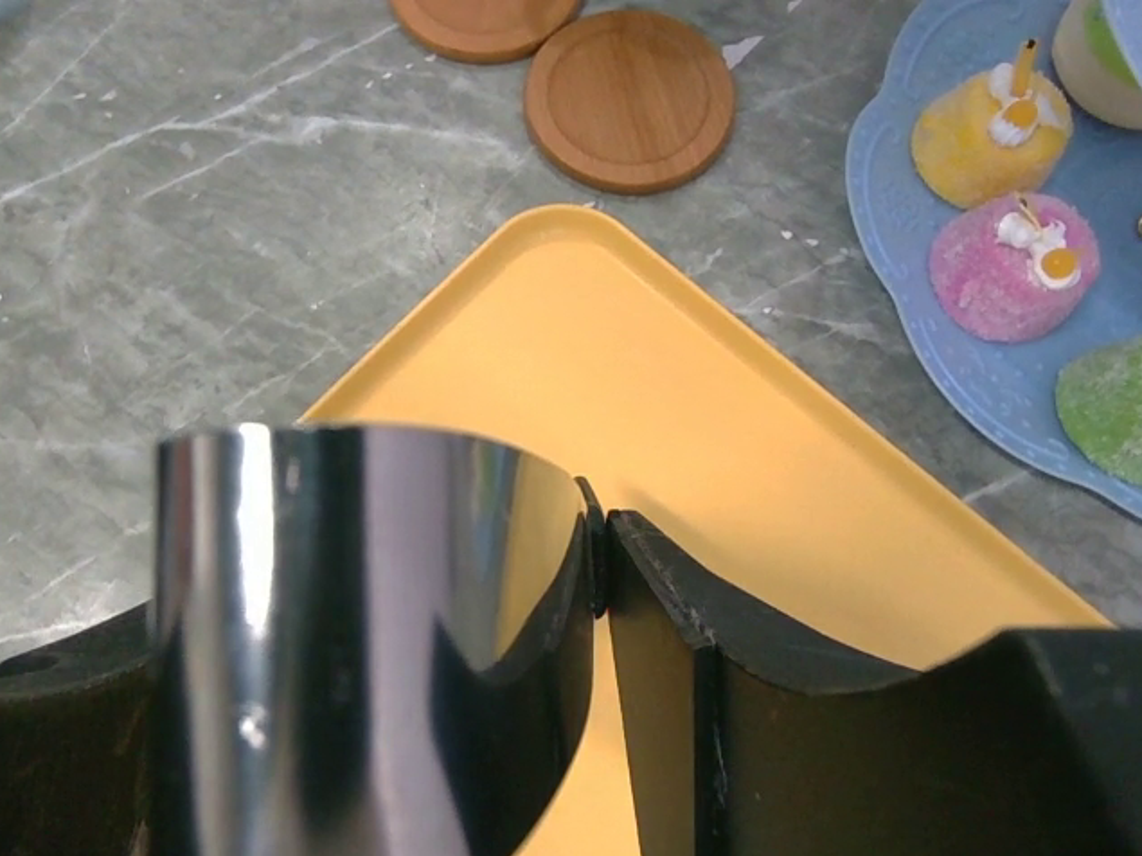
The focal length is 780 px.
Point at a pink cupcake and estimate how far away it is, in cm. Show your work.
Position in the image: (1017, 250)
Edge pixels: (987, 202), (1045, 334)
Size in the image = sqrt((1045 - 987)^2 + (334 - 202)^2) = 144 px
Real size ≈ 5.4 cm
Depth = focal length * real size / size in the image = 780 * 5.4 / 144 = 29.2 cm
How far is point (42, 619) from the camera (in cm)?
28.5
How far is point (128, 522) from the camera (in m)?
0.294
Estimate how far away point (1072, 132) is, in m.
0.328
